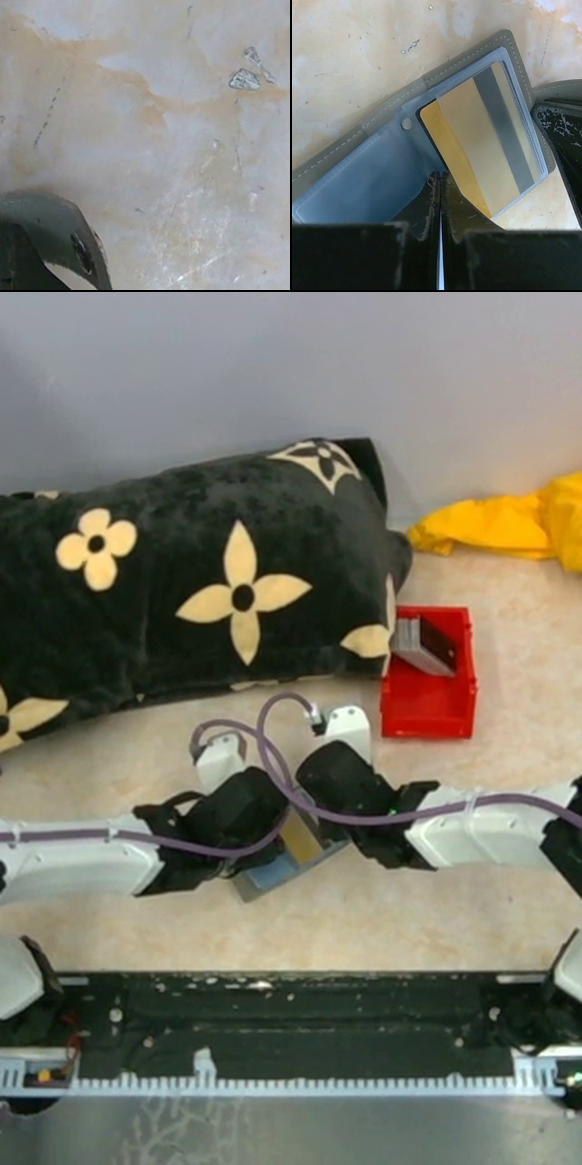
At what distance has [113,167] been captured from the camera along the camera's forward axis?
0.153m

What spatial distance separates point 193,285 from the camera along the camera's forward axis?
0.159 meters

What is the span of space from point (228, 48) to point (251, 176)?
36 millimetres

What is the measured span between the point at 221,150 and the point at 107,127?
0.106 ft

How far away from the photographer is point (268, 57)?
158 millimetres

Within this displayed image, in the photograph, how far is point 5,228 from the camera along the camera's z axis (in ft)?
0.437

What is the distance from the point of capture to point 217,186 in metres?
0.158

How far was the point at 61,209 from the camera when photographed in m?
0.149

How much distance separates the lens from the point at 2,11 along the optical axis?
5.73 inches

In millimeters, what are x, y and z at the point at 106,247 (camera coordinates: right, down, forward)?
(-11, 30, 155)

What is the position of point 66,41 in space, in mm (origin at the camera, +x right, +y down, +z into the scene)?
(-22, -29, 149)

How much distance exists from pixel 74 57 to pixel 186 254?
0.065 meters

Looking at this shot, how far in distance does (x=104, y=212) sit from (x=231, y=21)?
0.063 meters

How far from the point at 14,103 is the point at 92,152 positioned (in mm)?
26

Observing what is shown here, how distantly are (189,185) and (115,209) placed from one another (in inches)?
0.86

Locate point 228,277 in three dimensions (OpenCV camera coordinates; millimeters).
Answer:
(23, 38, 161)

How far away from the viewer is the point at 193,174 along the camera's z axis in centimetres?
15.7

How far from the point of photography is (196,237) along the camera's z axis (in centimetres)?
15.8
